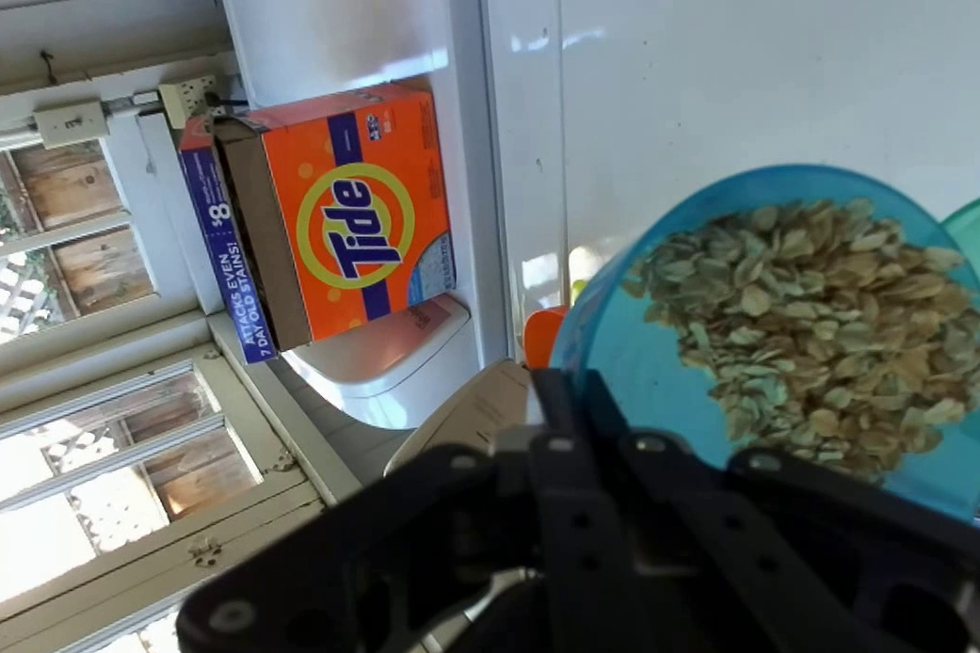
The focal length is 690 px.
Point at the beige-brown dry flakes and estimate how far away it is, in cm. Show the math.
Location: (827, 339)
Opposite edges: (746, 211), (921, 454)
Apparent size = sqrt((921 - 746)^2 + (454 - 211)^2) = 299 px
True size ≈ 7.5 cm
Distance = focal length * true size / apparent size = 690 * 7.5 / 299 = 17.3 cm
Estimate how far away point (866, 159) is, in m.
0.349
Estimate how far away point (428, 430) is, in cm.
65.9
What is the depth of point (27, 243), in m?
1.545
